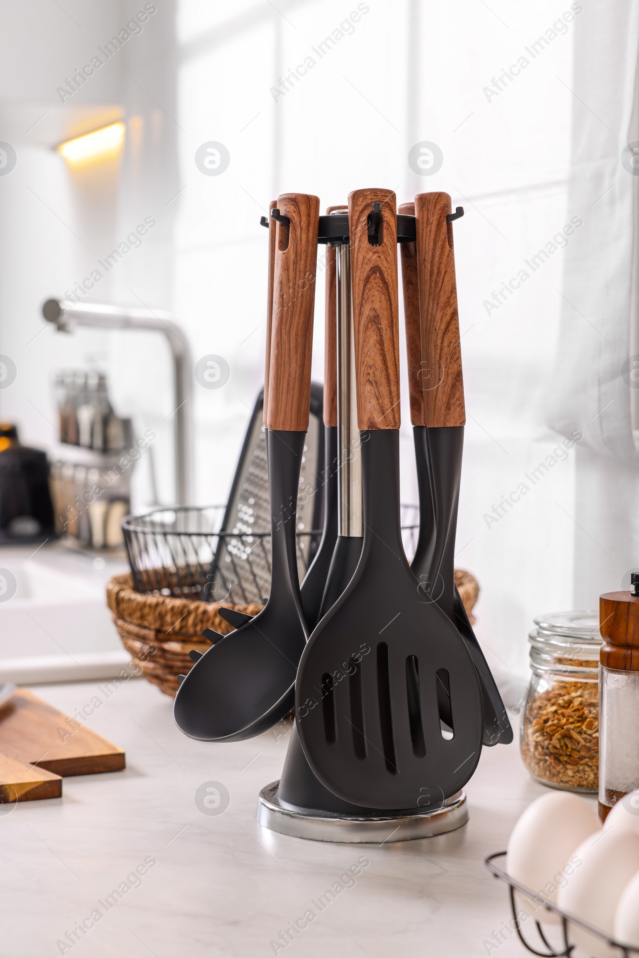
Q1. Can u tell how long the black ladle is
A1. 12 inches

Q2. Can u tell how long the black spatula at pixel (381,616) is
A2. 13 inches

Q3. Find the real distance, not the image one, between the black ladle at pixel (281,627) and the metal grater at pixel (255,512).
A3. 12 inches

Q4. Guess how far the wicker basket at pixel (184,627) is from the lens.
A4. 38 inches

